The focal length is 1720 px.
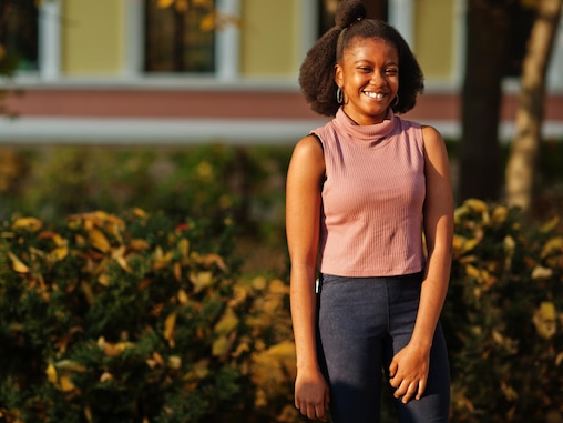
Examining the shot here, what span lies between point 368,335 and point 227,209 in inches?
628

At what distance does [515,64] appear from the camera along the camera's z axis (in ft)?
39.3

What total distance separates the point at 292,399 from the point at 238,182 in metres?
14.8

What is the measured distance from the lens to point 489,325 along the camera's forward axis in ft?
23.6

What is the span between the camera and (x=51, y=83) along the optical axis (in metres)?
25.0

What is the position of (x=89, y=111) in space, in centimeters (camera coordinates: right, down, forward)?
(-282, -146, 2514)

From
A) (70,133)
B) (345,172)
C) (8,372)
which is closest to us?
(345,172)

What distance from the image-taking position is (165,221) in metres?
7.50

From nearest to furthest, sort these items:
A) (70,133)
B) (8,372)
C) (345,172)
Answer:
(345,172) → (8,372) → (70,133)

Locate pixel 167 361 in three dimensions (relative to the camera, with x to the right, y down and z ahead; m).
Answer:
(-0.44, 0.58, 6.61)

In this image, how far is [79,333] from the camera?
6805 mm

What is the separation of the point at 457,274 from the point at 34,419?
6.47ft

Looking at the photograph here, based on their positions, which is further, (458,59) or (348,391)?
(458,59)

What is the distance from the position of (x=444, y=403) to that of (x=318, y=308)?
47cm

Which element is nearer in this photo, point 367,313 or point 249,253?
point 367,313

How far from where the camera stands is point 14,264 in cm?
685

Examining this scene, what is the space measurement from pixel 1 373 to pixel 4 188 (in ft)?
55.2

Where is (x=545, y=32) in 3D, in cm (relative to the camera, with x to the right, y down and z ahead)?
(250, -169, 1631)

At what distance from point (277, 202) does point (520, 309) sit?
1446 centimetres

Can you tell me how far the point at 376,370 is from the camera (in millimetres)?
5066

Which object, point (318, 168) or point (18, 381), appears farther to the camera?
point (18, 381)

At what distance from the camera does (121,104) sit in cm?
2524

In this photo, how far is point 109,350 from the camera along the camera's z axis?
6556 mm
